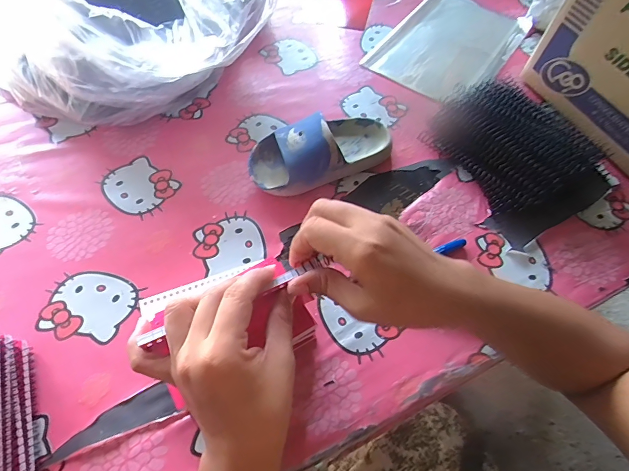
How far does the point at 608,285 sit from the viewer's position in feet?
1.262

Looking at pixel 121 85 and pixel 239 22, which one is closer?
pixel 121 85

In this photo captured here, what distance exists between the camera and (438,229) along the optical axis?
41.8cm

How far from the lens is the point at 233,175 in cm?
44.9

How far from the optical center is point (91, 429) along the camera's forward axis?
0.315 metres

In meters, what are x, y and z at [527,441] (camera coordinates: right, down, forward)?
(0.621, 0.600, 1.074)

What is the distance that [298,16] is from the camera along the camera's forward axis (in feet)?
2.018

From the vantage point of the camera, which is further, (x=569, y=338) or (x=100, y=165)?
(x=100, y=165)

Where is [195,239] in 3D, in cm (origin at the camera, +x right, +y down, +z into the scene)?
(-13.1, 0.4, 40.5)

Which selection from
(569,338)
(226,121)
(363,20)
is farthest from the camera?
(363,20)

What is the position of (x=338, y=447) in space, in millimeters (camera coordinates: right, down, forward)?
(21, 180, 313)

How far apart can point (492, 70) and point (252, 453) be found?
586mm

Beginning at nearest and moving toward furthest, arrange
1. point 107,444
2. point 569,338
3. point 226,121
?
point 569,338 < point 107,444 < point 226,121

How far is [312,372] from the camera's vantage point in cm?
34.2

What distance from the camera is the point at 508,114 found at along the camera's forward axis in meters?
0.435

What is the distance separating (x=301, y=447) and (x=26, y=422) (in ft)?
0.758

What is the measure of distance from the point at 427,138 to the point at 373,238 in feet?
0.996

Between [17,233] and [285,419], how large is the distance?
37.1cm

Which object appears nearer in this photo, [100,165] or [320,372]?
[320,372]

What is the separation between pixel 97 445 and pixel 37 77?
0.395m

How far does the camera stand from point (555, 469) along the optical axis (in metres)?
1.052

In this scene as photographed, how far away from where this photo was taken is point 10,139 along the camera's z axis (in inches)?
18.38

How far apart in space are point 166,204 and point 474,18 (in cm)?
57.3
